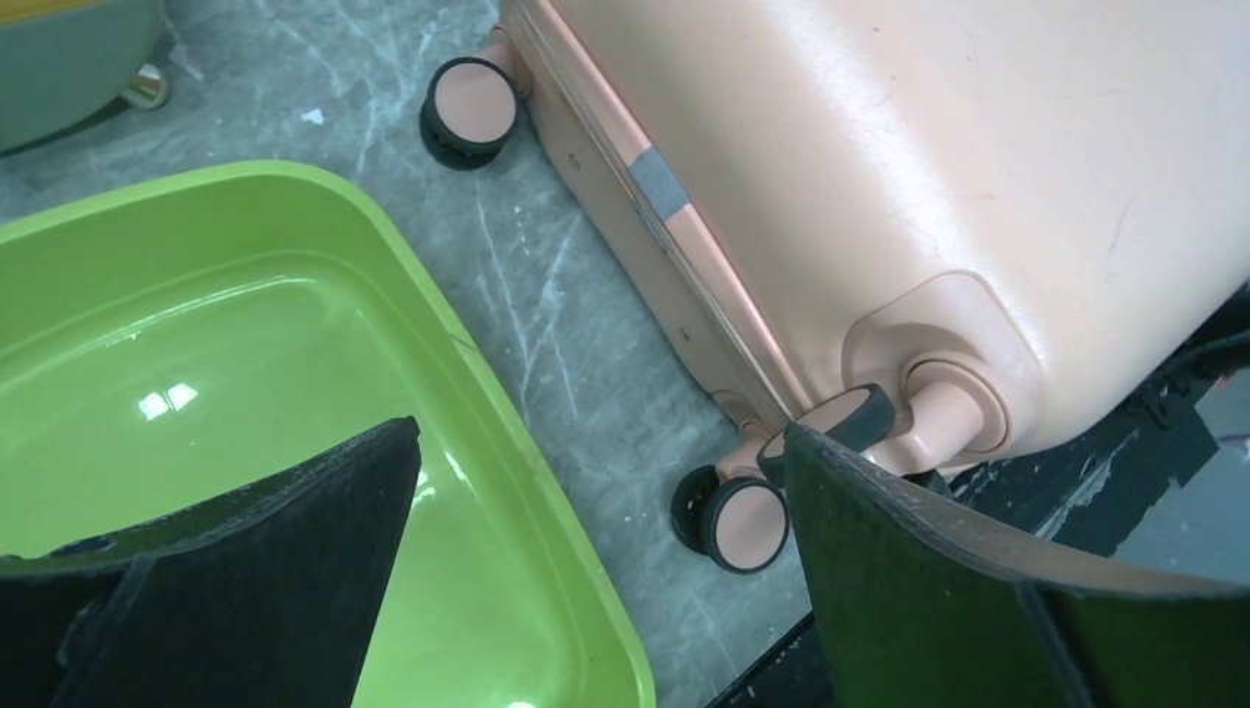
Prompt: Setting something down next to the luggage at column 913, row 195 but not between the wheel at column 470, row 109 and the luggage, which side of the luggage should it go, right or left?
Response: Right

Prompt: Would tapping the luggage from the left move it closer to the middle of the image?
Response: No

